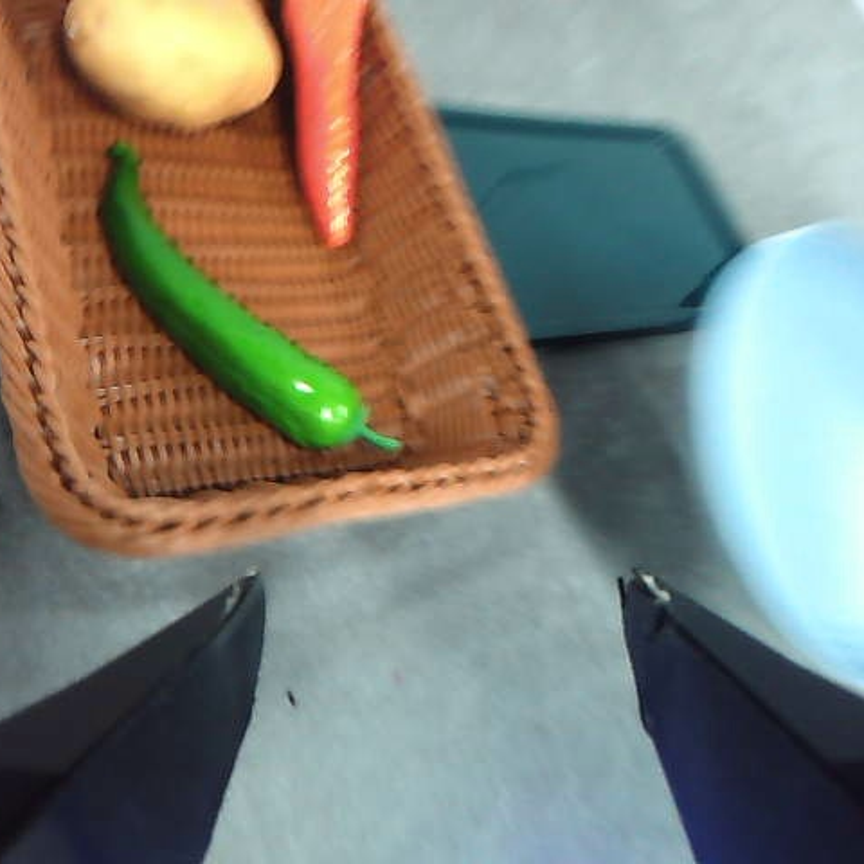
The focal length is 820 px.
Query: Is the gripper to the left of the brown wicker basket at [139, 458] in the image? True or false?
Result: False.
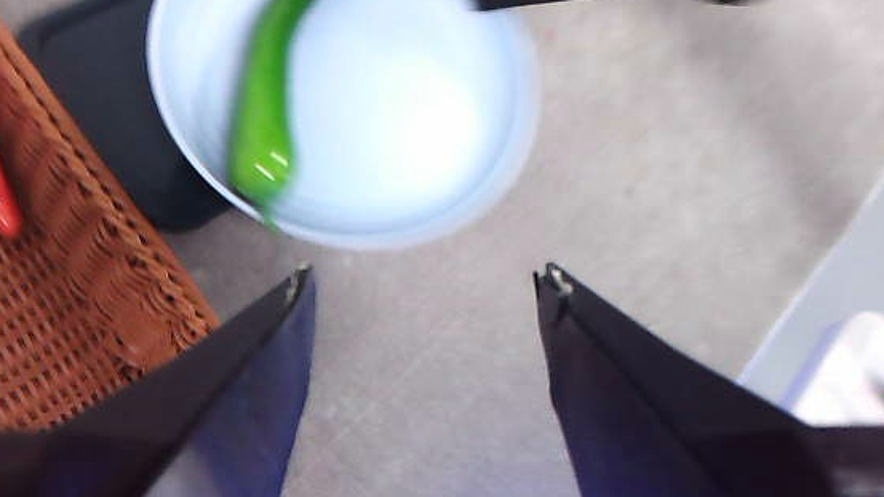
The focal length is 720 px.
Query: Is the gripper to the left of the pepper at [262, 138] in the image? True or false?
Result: False.
